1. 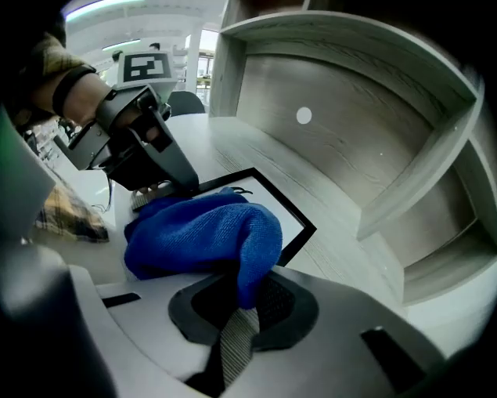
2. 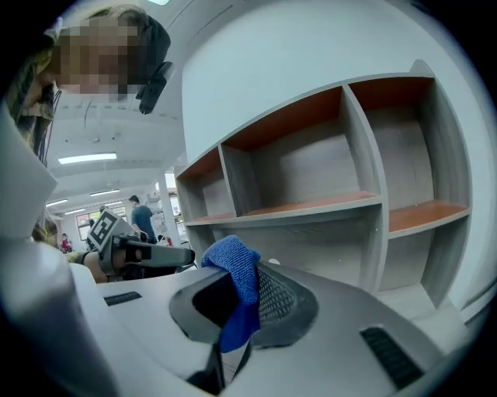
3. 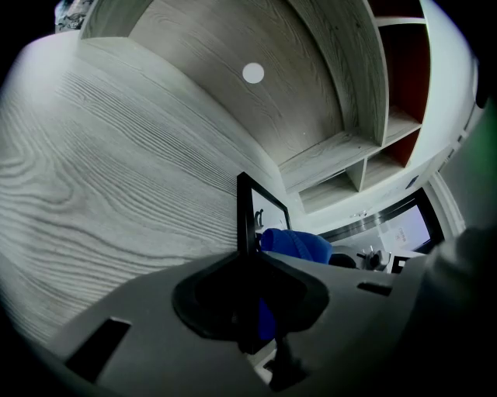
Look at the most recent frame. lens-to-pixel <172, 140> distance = 10 centimeters
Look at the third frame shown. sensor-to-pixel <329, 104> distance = 24 centimeters
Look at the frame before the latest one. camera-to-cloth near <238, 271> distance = 9 centimeters
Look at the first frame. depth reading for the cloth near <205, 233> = 9 centimeters
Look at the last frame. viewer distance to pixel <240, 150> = 22 centimeters
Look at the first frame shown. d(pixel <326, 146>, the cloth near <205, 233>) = 36 centimeters
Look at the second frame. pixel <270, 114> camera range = 21 centimeters
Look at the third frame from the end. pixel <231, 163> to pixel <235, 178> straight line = 6 centimeters
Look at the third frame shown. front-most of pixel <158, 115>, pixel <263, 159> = pixel <158, 115>
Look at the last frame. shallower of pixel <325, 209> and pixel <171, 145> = pixel <171, 145>
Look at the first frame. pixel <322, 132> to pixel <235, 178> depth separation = 7 centimeters
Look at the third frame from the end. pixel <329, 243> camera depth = 17 centimeters
